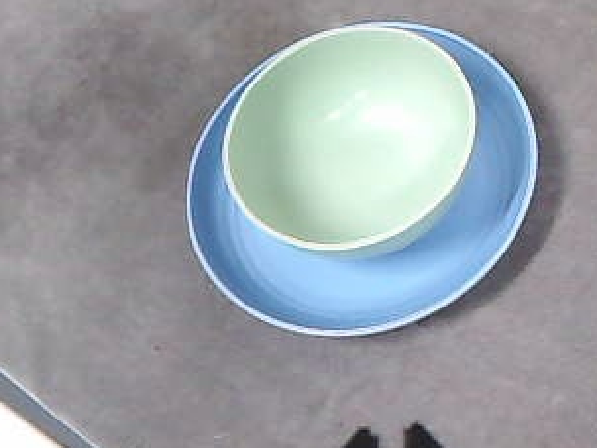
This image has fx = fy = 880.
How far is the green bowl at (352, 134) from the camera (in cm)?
47.7
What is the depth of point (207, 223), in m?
0.506
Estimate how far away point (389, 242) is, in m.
0.441
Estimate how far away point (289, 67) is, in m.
0.494
